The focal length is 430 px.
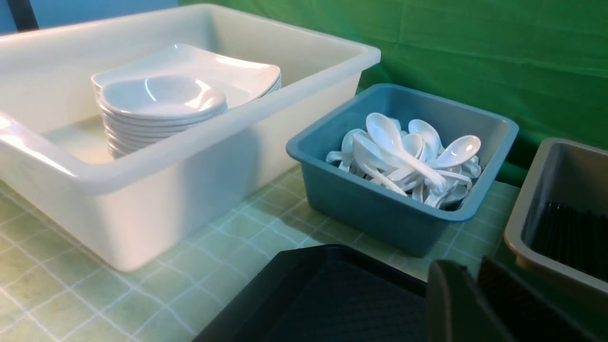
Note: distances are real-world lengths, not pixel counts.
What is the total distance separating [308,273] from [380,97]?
31.5 cm

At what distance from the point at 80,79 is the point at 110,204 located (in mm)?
365

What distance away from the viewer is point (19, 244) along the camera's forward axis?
465mm

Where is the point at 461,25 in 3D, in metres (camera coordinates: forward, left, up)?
(0.609, -0.210, 0.216)

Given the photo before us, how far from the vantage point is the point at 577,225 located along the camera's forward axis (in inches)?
20.37

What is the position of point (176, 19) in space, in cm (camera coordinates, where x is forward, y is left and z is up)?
(74.3, 23.2, 27.4)

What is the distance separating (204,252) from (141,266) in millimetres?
62

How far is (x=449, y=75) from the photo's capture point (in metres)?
0.65

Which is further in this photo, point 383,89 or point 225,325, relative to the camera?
point 383,89

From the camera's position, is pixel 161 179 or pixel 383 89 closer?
pixel 161 179

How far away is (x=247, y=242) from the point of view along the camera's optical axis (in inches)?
18.63

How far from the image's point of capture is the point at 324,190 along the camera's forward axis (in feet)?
1.61

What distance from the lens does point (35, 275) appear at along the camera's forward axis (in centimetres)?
42.6

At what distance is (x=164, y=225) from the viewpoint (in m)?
0.44

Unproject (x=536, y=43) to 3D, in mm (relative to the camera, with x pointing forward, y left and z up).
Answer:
(566, -293, 177)

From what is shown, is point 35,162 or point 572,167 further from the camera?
point 572,167

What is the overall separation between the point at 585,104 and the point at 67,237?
0.65m

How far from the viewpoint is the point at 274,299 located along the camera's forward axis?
39.0cm

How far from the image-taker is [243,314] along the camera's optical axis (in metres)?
0.37

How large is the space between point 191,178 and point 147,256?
3.62 inches

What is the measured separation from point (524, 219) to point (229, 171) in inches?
12.00
